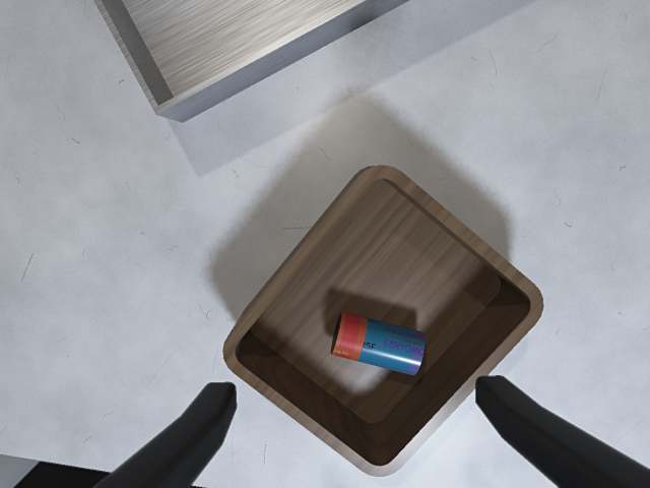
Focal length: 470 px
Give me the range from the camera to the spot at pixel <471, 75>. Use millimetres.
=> roughly 266 millimetres
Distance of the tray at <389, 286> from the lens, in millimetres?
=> roughly 284 millimetres
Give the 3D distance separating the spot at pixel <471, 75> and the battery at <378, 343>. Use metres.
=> roughly 0.161 metres
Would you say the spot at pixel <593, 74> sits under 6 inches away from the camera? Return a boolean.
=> false
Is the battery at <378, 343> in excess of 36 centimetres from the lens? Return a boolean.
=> false
